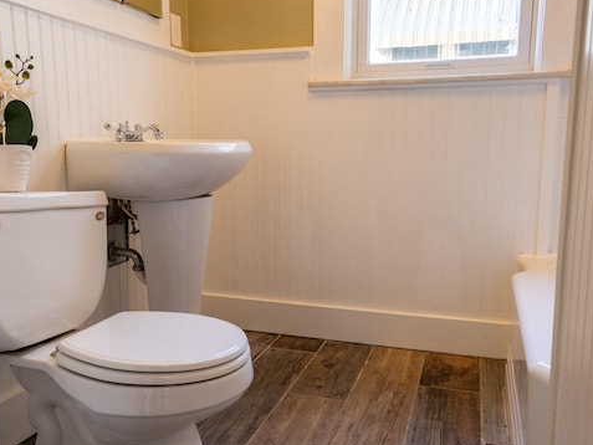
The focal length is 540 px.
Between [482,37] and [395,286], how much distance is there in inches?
39.7

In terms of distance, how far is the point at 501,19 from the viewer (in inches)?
81.3

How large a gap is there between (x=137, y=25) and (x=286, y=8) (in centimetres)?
60

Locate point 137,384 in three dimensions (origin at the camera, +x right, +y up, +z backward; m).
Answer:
(-0.30, -0.31, -1.02)

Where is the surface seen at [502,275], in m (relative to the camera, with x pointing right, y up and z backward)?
(0.77, -0.20, -2.04)

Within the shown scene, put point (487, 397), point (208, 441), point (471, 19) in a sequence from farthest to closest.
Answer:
point (471, 19)
point (487, 397)
point (208, 441)

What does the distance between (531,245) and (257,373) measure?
3.65 ft

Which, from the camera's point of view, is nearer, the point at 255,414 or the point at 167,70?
the point at 255,414

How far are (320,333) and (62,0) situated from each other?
1538mm

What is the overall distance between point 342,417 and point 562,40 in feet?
4.80

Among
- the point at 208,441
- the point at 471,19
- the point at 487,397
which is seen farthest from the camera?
the point at 471,19

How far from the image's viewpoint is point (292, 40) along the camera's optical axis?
222 centimetres

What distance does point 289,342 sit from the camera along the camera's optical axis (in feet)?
7.41

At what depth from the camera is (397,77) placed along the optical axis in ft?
7.00

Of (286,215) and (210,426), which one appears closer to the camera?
(210,426)

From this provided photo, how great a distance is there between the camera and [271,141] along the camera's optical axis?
7.44 feet

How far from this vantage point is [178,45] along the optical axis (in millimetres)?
2229

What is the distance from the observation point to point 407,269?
2158 mm

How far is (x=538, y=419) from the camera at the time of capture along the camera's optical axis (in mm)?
1039

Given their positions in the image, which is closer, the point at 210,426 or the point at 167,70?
the point at 210,426

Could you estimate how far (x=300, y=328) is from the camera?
2.32 m

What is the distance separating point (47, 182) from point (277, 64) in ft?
3.51

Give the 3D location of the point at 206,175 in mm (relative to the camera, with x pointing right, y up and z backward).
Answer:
(-254, 131, -1535)
